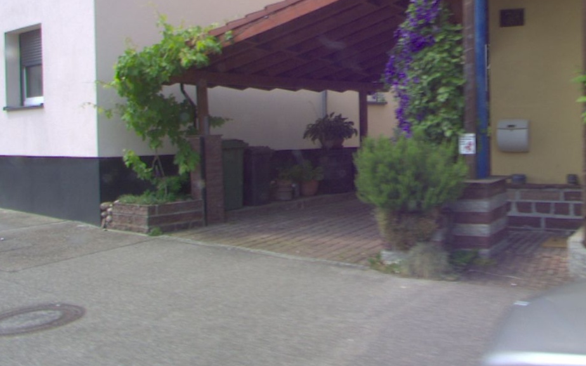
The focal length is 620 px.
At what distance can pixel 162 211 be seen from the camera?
8.84 m

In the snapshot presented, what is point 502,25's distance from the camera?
7.43 m

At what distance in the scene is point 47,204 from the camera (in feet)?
35.5

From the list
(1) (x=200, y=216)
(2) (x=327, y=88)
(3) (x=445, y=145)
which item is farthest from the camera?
(2) (x=327, y=88)

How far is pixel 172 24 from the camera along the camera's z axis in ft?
33.1

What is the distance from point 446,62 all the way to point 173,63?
386cm

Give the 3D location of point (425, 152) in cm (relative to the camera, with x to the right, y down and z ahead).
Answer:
(131, -28, 604)

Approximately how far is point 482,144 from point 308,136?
5388mm

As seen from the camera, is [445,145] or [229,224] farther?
[229,224]

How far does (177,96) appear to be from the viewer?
1011cm

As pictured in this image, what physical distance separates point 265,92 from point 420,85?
5.21 m

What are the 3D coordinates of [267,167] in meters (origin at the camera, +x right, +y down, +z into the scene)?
(-0.39, -0.26, 10.34)

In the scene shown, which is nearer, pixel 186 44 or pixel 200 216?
pixel 186 44

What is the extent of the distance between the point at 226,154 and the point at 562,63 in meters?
5.10

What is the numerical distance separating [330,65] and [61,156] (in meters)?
4.37

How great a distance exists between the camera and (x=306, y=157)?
39.9 feet

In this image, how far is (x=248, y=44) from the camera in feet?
28.1

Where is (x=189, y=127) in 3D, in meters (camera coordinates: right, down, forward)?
(-1.56, -0.83, 9.96)

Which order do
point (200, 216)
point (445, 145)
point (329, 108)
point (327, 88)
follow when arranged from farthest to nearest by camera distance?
point (329, 108) → point (327, 88) → point (200, 216) → point (445, 145)

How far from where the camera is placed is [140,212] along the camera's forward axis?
348 inches

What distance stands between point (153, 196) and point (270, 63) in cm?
255

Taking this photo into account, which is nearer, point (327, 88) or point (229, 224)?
point (229, 224)

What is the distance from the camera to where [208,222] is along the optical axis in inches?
367
